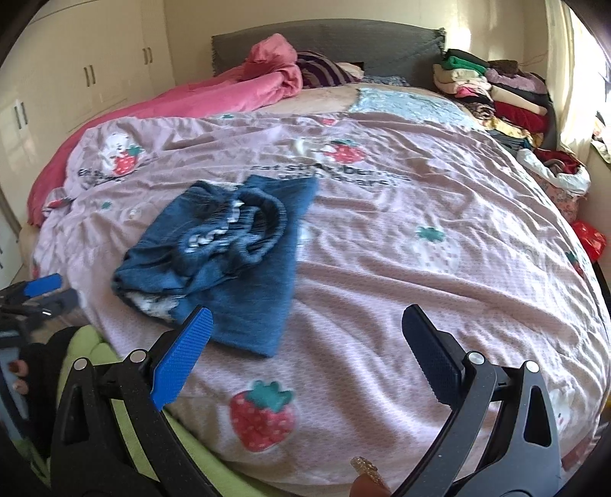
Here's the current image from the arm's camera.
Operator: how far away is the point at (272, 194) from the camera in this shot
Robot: approx. 29.3 cm
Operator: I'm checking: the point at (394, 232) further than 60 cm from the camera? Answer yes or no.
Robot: no
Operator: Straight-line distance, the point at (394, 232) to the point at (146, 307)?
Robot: approx. 27.3 cm
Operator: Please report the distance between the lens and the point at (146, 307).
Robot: approx. 18.3 cm
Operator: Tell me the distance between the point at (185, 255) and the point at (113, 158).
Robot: approx. 54.6 cm
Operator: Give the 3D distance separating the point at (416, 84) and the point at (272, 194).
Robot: approx. 198.2 cm
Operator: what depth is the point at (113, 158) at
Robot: approx. 43.9 cm
